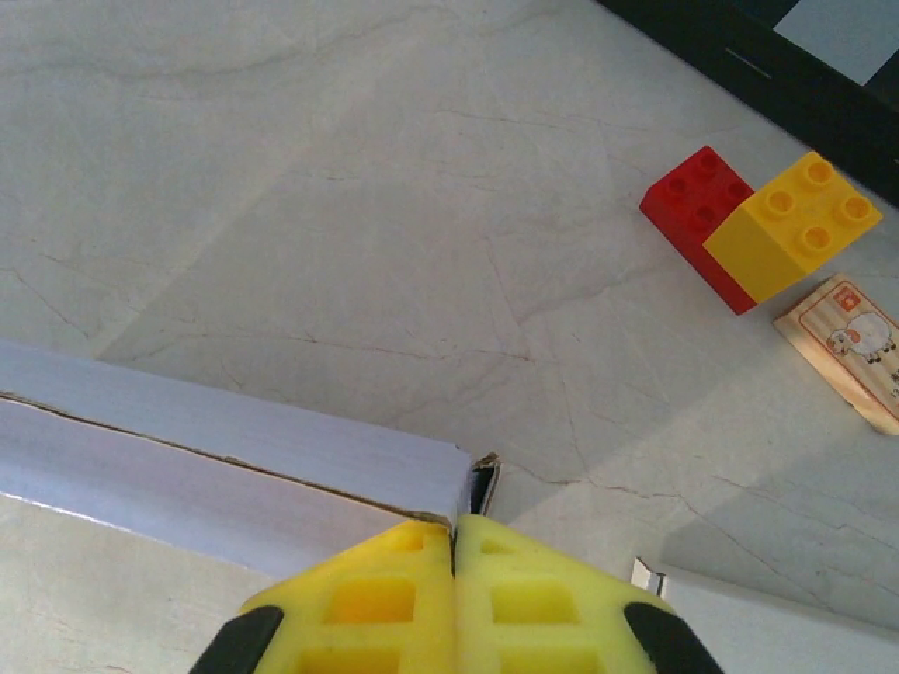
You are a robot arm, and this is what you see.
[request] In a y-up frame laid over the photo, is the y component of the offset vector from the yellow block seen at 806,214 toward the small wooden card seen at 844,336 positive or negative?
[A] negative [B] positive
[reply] [A] negative
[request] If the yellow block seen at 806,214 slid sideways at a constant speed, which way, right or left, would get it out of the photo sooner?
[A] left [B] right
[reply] [B] right
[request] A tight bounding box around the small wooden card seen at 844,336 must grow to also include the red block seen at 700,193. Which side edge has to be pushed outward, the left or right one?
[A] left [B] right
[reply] [A] left
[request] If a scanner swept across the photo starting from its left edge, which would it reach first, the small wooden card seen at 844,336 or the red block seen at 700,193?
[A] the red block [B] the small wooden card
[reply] [A] the red block
